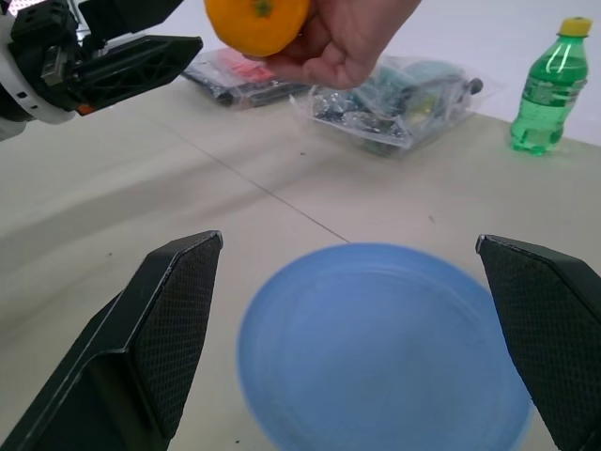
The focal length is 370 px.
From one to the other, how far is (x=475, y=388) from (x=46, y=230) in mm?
447

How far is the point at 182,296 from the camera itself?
0.075m

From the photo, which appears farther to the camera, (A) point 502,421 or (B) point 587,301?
(A) point 502,421

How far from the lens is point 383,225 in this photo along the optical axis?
398 mm

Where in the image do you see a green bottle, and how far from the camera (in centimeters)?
(546, 85), 45.0 centimeters

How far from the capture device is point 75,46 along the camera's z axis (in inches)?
8.76

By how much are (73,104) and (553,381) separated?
26.4cm

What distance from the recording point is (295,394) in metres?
0.247

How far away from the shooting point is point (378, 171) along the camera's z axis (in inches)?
19.23

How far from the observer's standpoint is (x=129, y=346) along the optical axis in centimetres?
5.7

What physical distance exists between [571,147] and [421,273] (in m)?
0.388

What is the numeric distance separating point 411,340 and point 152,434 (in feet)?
0.800

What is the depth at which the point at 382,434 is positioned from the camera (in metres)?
0.224

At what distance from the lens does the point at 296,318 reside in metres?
0.297

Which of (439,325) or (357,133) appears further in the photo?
(357,133)

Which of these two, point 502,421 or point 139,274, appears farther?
point 502,421

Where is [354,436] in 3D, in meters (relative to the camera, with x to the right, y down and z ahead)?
(0.035, 0.129, 0.224)

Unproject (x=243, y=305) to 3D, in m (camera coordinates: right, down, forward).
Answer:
(-0.045, 0.069, 0.316)
